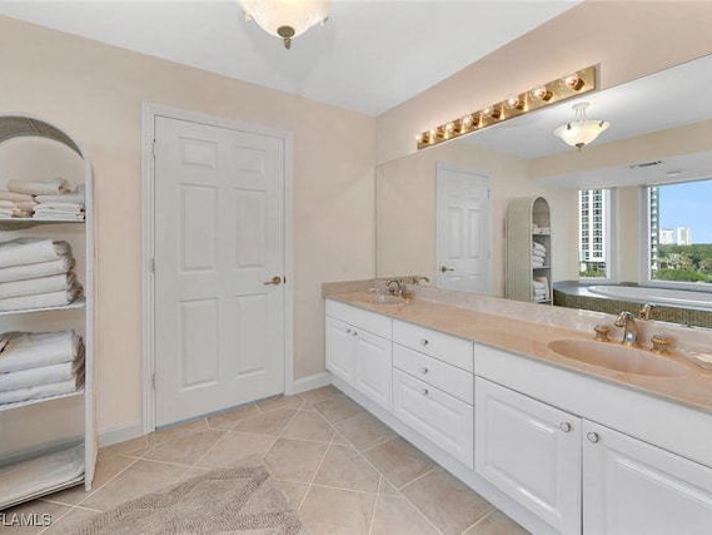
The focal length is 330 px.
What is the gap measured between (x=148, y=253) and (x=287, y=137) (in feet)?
4.41

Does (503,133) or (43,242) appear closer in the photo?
(43,242)

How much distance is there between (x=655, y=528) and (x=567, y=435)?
0.31 metres

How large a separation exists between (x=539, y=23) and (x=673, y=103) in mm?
805

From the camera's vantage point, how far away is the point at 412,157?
2.73 metres

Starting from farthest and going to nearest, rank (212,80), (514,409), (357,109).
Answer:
(357,109), (212,80), (514,409)

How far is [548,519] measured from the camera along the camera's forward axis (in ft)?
4.14

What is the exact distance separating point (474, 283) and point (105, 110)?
2615 mm

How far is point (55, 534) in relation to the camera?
1465 mm

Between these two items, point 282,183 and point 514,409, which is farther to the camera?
point 282,183

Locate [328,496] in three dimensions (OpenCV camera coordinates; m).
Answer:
(-0.14, 1.15, 1.66)

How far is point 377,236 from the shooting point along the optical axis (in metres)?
3.15

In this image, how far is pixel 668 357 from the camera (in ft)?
4.12

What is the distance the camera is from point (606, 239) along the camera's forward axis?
5.59 feet

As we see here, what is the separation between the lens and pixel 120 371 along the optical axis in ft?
7.04

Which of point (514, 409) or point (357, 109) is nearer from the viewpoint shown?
point (514, 409)

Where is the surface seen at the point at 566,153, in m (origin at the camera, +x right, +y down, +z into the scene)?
(1.15, -0.62, 1.76)

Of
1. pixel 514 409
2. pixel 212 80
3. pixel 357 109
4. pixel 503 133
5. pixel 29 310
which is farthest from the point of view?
pixel 357 109

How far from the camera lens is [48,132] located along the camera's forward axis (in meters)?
1.83

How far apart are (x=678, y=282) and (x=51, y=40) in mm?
3529

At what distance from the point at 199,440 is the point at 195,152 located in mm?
1937

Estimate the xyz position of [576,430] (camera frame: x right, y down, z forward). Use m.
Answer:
(0.80, 0.59, 1.17)

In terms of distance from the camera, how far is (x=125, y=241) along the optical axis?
215cm
